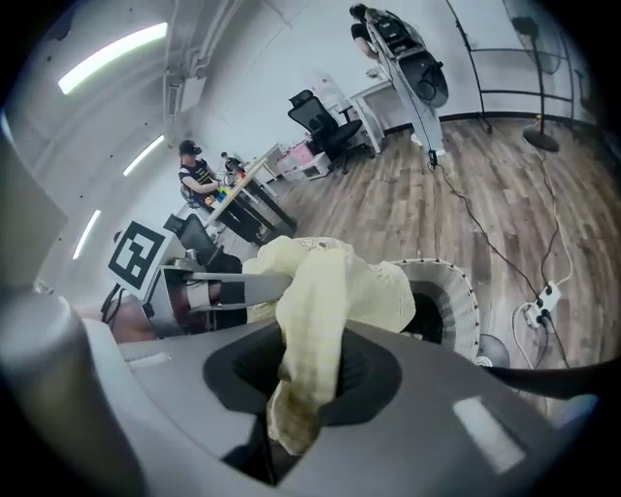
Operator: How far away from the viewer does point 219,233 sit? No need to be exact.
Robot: 433 centimetres.
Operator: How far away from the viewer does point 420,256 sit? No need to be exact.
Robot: 68 centimetres.
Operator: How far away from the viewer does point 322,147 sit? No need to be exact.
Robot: 158 centimetres.
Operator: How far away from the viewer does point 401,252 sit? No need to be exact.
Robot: 76 centimetres.
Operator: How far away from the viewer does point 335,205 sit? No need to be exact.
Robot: 143 centimetres.
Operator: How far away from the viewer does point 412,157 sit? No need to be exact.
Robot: 112 centimetres.
